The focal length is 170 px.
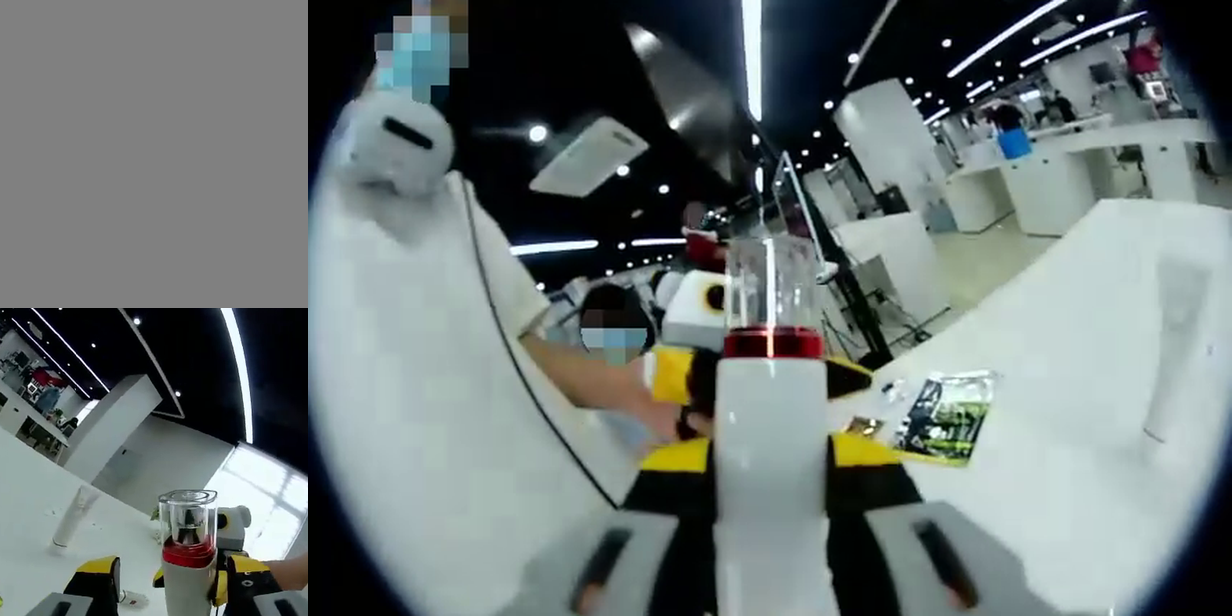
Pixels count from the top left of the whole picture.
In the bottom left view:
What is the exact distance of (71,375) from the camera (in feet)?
16.806

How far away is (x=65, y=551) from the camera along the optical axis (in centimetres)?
33.0

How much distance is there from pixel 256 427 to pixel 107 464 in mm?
3253

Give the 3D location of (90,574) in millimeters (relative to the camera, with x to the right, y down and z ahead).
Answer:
(-39, 63, 75)

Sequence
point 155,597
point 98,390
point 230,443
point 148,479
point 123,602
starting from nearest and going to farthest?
point 123,602, point 155,597, point 230,443, point 148,479, point 98,390

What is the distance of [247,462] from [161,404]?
7.548ft

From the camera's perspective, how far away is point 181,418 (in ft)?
11.432

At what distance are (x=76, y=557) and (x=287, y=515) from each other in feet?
8.842

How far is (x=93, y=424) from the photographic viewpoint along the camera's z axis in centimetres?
261.3

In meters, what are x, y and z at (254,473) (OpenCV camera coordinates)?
(1.642, 0.158, 2.367)

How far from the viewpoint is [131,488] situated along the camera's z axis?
10.779 feet

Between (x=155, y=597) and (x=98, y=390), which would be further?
(x=98, y=390)

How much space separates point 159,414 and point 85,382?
3.430 metres

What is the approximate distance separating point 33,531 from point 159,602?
0.400 metres

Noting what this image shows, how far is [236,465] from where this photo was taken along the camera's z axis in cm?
258.5

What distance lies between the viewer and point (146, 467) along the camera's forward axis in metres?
3.375

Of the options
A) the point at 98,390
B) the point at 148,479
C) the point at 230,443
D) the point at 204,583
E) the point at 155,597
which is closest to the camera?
the point at 204,583

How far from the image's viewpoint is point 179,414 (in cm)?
345.1

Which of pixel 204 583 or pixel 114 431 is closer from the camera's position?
pixel 204 583

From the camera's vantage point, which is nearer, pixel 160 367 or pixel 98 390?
pixel 160 367

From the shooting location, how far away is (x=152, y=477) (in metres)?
3.204

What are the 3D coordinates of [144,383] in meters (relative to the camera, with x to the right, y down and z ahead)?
(-0.196, -1.425, 2.772)

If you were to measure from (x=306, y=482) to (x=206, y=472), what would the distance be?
1.813m
